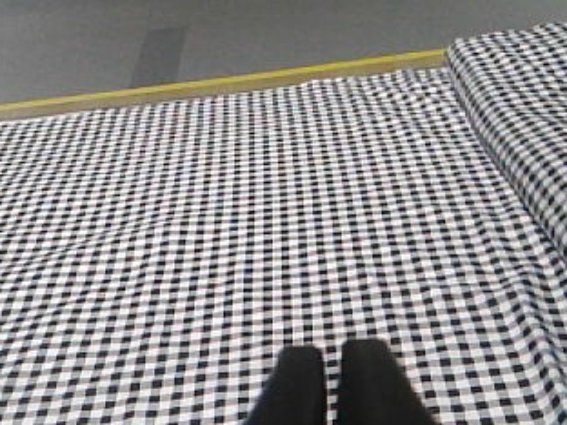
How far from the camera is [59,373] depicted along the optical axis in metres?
0.891

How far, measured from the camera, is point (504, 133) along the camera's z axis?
112.9 centimetres

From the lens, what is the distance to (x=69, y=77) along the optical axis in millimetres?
3218

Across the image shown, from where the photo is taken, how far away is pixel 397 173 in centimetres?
115.6

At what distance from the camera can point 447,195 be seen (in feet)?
3.563

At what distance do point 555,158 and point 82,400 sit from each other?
1.852 feet

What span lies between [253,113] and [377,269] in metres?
0.516

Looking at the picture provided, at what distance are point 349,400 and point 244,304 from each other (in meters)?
0.850

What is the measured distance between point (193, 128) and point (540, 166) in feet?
1.892

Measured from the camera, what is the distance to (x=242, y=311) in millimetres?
939

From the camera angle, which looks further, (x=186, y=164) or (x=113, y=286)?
(x=186, y=164)

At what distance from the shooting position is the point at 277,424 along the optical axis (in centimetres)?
9.6

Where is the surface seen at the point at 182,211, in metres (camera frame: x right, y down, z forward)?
(-0.127, -0.001, 1.150)

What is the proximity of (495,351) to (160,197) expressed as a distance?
538mm

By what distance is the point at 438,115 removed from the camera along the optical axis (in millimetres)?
1294

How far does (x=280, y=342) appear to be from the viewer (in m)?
0.883

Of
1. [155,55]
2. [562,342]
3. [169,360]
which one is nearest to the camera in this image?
[562,342]

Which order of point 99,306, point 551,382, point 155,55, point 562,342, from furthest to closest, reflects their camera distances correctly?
point 155,55, point 99,306, point 562,342, point 551,382

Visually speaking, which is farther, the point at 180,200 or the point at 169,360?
the point at 180,200

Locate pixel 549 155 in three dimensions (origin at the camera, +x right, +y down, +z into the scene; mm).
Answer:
(305, -65, 1020)

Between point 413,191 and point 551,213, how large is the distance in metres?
0.201

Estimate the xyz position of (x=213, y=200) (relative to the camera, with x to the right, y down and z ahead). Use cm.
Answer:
(-9.0, -1.5, 116.3)

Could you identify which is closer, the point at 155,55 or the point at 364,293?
the point at 364,293
